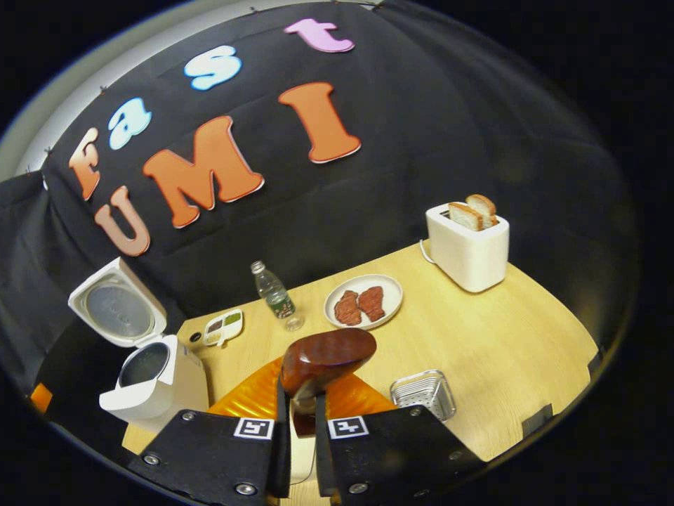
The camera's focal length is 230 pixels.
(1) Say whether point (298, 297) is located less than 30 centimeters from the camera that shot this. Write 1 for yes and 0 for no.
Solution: 0
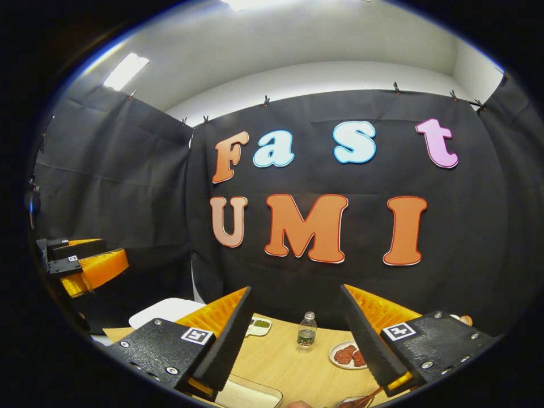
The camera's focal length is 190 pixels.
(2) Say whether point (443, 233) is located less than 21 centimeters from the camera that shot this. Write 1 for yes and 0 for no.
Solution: 0
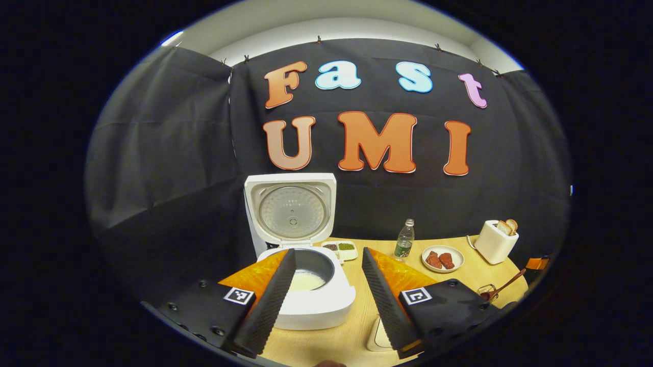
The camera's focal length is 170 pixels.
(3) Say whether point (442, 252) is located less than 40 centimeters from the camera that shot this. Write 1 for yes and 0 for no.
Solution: 0
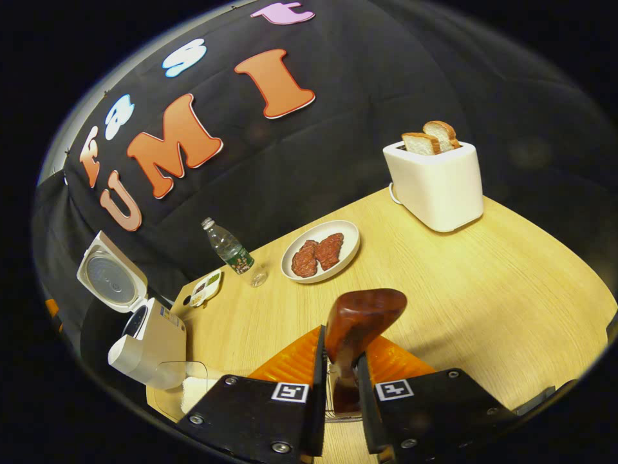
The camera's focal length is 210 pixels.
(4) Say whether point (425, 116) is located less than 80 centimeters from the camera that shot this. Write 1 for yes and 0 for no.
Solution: 1
